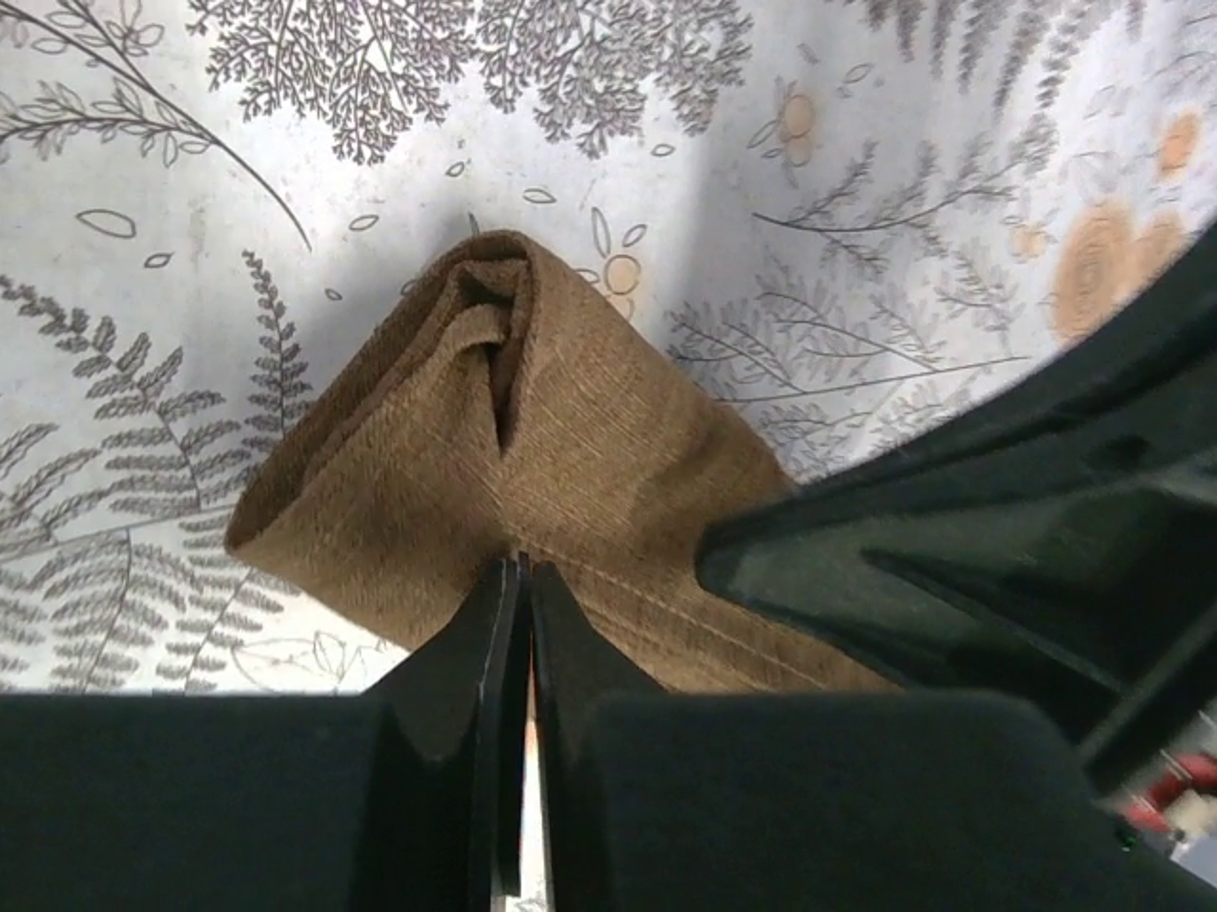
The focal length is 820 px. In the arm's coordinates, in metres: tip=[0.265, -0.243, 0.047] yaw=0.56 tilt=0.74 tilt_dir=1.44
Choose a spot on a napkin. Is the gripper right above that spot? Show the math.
Napkin: pixel (487, 437)
Spot straight below the gripper: (497, 546)
Gap right in the picture ≈ -0.001 m
Gap up in the picture ≈ 0.022 m
Picture right, in the arm's axes = (cos(yaw), sin(yaw)) = (cos(0.56), sin(0.56)) = (0.847, 0.531)
Picture up, in the arm's axes = (-sin(yaw), cos(yaw)) = (-0.531, 0.847)
Move = gap right × picture right + gap up × picture up = -0.001 × (0.847, 0.531) + 0.022 × (-0.531, 0.847) = (-0.013, 0.018) m
Goal = tip + move = (0.265, -0.243) + (-0.013, 0.018) = (0.252, -0.225) m
Length of the move = √((-0.013)² + 0.018²) = 0.022 m
Lined up (within 0.02 m)? 0.022 ≥ 0.02, so no
